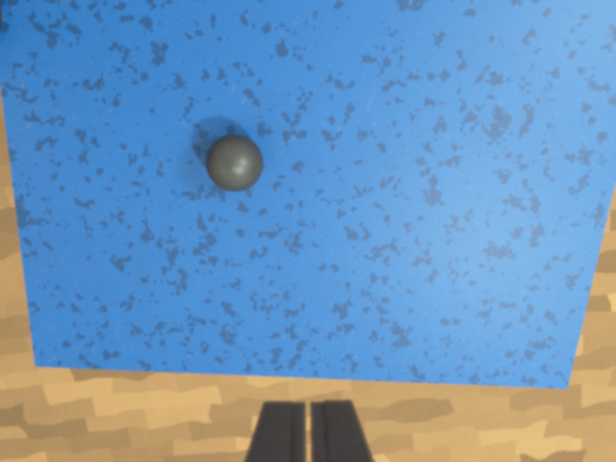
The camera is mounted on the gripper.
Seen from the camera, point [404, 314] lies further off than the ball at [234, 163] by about 3.2 inches.
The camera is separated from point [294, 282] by 17.1 inches.
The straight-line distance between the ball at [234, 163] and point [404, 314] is 7.8 inches.
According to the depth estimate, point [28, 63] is 15.0 inches from the camera.
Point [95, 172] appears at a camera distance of 16.0 inches.
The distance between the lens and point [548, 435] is 19.0 inches.
